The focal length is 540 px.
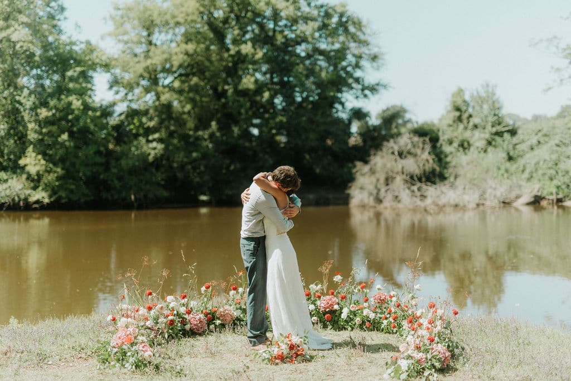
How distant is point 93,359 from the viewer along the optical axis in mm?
5656

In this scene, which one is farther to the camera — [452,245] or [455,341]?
[452,245]

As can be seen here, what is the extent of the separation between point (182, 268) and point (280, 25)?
24.0 meters

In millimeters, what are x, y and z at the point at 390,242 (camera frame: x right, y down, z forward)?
(3509, 1740, 18203)

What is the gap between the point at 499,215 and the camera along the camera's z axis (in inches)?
1035

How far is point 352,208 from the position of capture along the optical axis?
103 feet

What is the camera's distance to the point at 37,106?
2758 cm

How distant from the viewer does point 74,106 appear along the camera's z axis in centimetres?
2766

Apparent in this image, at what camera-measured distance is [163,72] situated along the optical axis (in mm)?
31766

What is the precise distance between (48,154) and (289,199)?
83.3ft

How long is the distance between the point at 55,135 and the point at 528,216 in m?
23.7

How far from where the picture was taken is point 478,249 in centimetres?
1656

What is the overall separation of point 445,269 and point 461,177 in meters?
18.7

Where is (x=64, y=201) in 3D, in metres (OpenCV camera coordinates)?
(-11.79, 0.56, 28.92)

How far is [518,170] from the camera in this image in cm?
3306

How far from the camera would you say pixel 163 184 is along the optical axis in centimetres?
3366

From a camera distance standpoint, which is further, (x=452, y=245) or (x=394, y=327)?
(x=452, y=245)

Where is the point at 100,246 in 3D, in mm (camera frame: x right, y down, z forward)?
(-5725, 1739, 16750)

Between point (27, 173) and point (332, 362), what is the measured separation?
26.5 metres

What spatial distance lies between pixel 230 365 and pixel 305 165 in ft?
103

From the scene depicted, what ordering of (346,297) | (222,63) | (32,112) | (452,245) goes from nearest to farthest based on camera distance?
1. (346,297)
2. (452,245)
3. (32,112)
4. (222,63)

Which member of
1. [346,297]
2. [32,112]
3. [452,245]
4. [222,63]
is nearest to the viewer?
[346,297]

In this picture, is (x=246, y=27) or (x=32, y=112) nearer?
(x=32, y=112)
